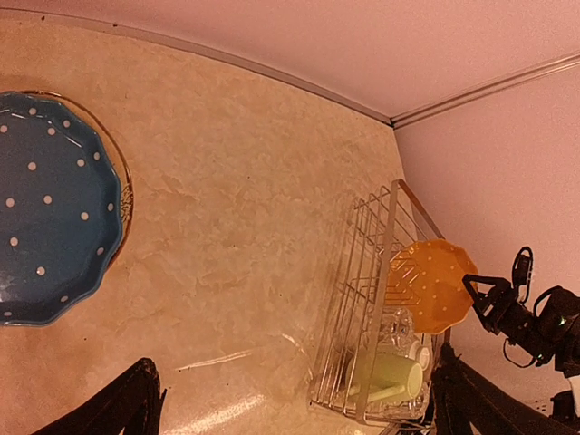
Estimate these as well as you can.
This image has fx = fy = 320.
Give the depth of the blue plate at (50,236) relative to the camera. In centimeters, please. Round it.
About 21 cm
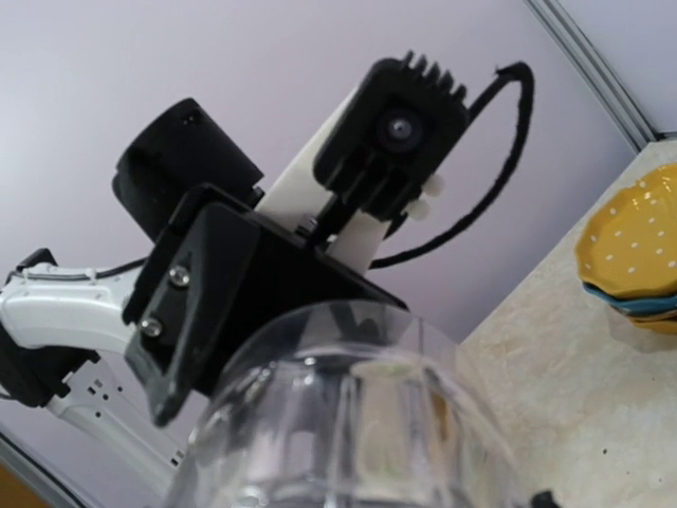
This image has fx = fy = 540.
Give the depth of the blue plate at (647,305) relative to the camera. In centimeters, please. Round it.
About 43 cm
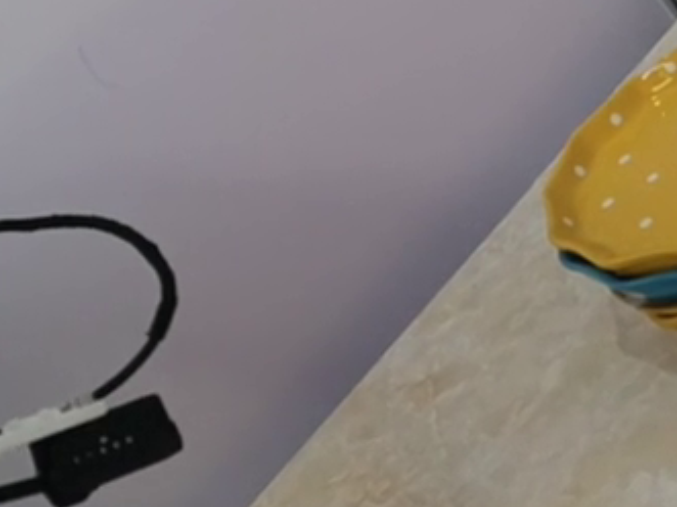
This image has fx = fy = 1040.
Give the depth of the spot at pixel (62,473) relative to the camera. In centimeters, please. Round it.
About 37 cm
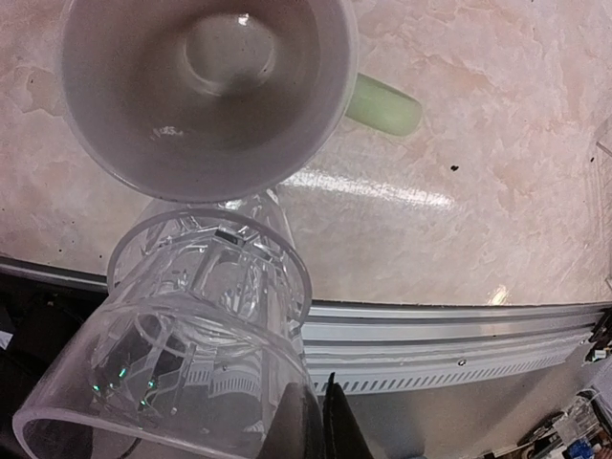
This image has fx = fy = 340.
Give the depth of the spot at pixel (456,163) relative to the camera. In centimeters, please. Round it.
About 21 cm
